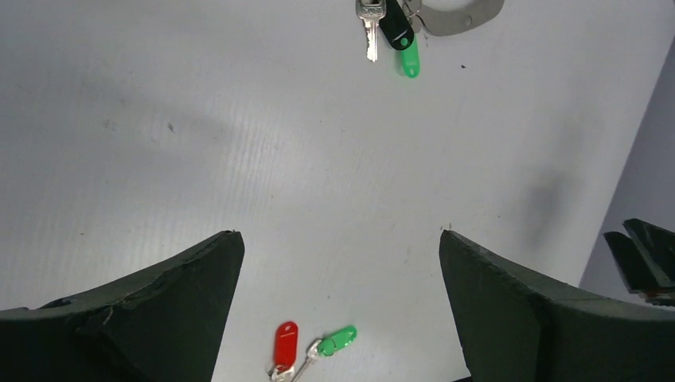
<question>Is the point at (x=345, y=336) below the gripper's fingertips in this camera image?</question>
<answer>Yes</answer>
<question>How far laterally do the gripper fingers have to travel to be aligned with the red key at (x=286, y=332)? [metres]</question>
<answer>Left: 0.051 metres</answer>
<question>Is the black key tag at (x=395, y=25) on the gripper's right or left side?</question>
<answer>Right</answer>
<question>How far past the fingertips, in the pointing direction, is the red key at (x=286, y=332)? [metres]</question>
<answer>Approximately 0.026 metres</answer>
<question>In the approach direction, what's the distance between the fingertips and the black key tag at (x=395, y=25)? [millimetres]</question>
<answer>Approximately 222 millimetres</answer>
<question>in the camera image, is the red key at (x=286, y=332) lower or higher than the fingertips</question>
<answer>Lower</answer>
